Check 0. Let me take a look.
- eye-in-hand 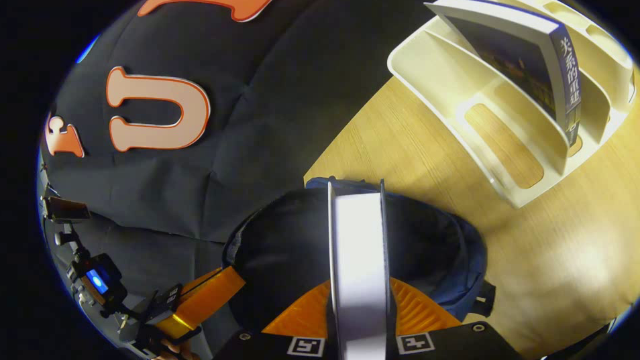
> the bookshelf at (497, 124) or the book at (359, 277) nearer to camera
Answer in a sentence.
That would be the book.
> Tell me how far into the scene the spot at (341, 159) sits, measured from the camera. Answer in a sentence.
I'd say 61.2 cm.
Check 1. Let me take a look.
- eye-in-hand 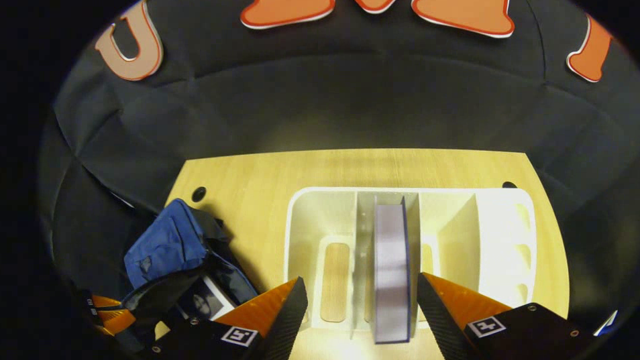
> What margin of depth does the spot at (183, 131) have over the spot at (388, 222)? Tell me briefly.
28.2 cm behind.
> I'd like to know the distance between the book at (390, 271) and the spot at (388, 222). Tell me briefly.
Around 5.5 cm.
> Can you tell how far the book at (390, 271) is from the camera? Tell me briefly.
Maybe 17.1 cm.
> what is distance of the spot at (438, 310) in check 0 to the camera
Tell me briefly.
Roughly 7.5 cm.
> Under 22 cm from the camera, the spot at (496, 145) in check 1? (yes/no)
no
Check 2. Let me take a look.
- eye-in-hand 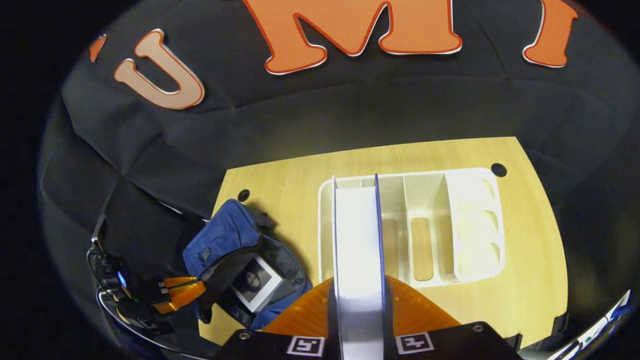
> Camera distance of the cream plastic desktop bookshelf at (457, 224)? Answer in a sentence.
The cream plastic desktop bookshelf at (457, 224) sits about 32.3 cm away.
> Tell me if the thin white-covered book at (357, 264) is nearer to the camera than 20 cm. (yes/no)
yes
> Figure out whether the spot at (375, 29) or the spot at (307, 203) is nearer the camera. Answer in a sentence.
That would be the spot at (375, 29).
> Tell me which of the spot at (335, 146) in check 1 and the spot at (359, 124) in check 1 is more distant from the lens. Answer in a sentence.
The spot at (335, 146) in check 1 is further.
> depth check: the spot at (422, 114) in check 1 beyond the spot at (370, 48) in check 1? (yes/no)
yes
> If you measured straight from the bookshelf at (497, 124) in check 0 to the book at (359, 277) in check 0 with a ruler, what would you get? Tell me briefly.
Looks like 33.4 cm.
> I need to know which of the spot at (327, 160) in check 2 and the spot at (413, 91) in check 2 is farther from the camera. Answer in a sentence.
The spot at (327, 160) in check 2, it's more distant.
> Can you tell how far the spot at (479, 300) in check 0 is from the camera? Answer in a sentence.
The spot at (479, 300) in check 0 sits about 20.3 cm away.
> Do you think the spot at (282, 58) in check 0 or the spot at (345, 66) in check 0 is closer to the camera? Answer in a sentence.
That's the spot at (282, 58) in check 0.
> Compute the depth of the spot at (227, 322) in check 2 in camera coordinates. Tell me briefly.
Around 50.5 cm.
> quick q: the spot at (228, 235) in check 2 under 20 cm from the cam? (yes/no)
no
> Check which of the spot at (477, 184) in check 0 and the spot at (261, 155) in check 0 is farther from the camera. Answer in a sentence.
The spot at (261, 155) in check 0 is more distant.
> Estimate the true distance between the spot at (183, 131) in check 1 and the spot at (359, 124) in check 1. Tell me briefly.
Estimated: 45.7 cm.
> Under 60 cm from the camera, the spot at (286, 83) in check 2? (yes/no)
yes
